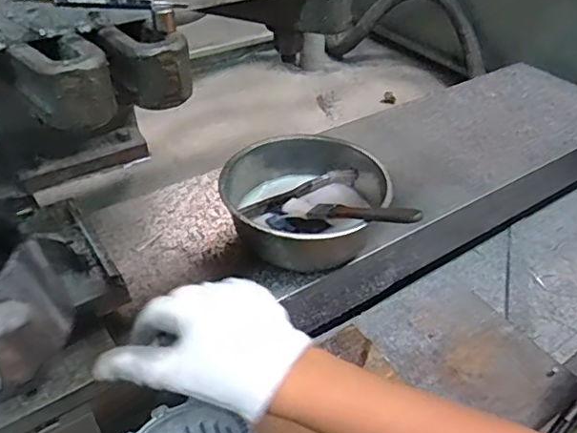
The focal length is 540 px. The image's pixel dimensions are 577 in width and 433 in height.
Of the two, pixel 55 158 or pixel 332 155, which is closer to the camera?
pixel 332 155

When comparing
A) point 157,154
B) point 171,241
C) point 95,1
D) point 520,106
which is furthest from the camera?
point 157,154

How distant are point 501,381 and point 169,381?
351 millimetres

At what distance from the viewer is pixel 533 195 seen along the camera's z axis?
86.5 cm

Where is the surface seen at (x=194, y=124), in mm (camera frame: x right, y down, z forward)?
(-191, -188, 1094)

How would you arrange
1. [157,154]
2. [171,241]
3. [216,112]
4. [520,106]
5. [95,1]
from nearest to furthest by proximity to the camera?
[95,1], [171,241], [520,106], [157,154], [216,112]

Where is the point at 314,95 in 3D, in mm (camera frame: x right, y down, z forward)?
(58, -269, 1185)

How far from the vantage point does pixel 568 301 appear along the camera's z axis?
706 millimetres

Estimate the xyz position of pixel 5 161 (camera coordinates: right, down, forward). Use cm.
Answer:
(-46.0, -9.0, 88.8)

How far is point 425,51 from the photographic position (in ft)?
4.068

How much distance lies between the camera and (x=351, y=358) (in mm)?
567

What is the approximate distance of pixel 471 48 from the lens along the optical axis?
3.644ft

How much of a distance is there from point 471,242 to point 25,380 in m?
0.605

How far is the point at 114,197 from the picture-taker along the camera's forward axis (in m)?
0.902

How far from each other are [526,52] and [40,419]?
3.565ft

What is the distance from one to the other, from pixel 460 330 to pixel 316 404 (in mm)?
291

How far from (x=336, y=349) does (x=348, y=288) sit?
0.276 ft

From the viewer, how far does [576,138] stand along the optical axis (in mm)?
828

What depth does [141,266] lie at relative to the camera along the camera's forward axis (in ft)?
1.985

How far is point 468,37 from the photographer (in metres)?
1.110

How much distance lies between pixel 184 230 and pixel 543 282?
0.494 metres

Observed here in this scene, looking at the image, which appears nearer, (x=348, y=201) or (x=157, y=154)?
(x=348, y=201)
